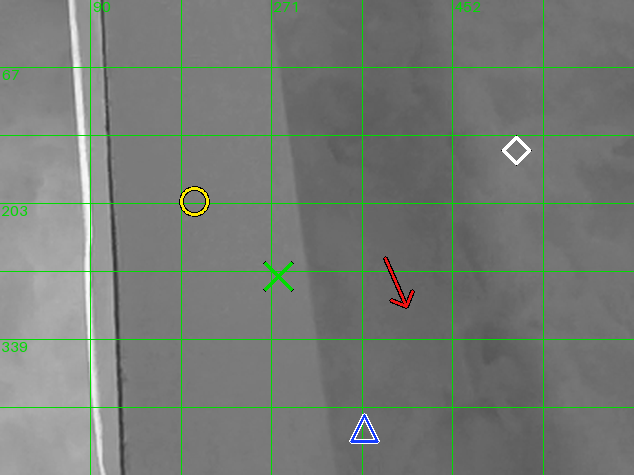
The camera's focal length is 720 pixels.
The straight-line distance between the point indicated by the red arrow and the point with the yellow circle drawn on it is 16 cm.
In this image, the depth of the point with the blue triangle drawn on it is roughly 23 cm.
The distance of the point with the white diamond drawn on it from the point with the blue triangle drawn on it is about 12 cm.
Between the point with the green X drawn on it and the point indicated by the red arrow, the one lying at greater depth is the point indicated by the red arrow.
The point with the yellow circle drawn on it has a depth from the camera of 9 cm.
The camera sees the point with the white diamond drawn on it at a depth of 28 cm.
